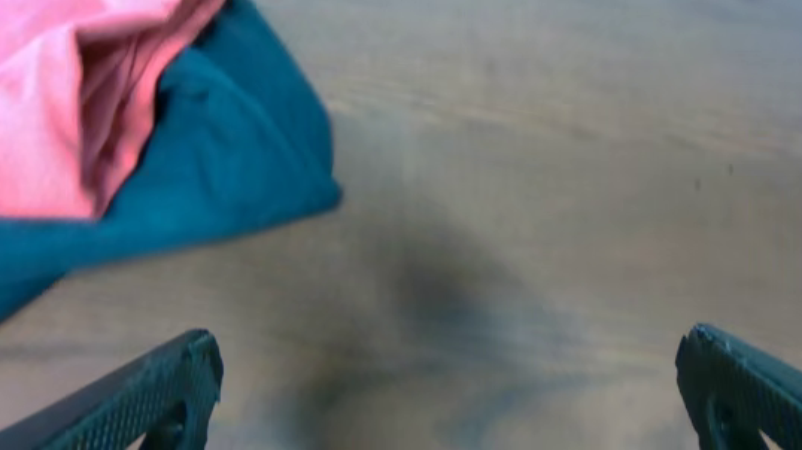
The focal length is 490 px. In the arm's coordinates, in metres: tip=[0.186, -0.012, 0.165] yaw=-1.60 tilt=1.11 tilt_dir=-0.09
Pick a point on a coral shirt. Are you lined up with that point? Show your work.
Coral shirt: at (45, 78)
Going straight down, the gripper lands: below the picture
Gap right in the picture ≈ -0.172 m
Gap up in the picture ≈ 0.133 m
Picture right, in the arm's axes = (cos(yaw), sin(yaw)) = (cos(-1.60), sin(-1.60)) = (-0.029, -1.000)
Picture up, in the arm's axes = (-sin(yaw), cos(yaw)) = (1.000, -0.029)
Move = gap right × picture right + gap up × picture up = -0.172 × (-0.029, -1.000) + 0.133 × (1.000, -0.029) = (0.138, 0.168) m
Goal = tip + move = (0.186, -0.012) + (0.138, 0.168) = (0.324, 0.156) m
Length of the move = √(0.138² + 0.168²) = 0.217 m
Lined up (within 0.02 m)? 0.217 ≥ 0.02, so no
